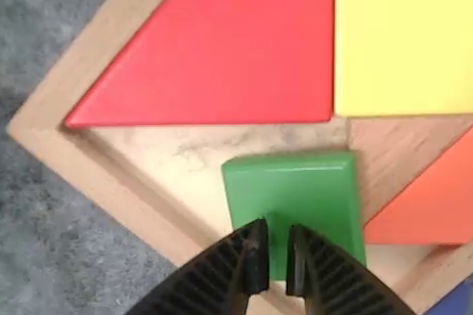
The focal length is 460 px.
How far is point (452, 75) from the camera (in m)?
0.118
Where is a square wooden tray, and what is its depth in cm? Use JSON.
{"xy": [68, 156], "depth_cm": 12.2}
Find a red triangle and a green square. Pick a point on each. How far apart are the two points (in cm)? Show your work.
Red triangle: at (237, 29), depth ≈ 11.4 cm
Green square: at (293, 192), depth ≈ 12.5 cm
Gap across the image ≈ 4.3 cm
Depth gap = 12.5 - 11.4 = 1.1 cm
Total distance = √(gap across the image² + depth gap²) = √(4.3² + 1.1²) = 4.4 cm
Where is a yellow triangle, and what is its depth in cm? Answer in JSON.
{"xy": [441, 29], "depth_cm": 11.5}
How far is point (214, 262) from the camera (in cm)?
10.6
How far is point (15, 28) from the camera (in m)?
0.122
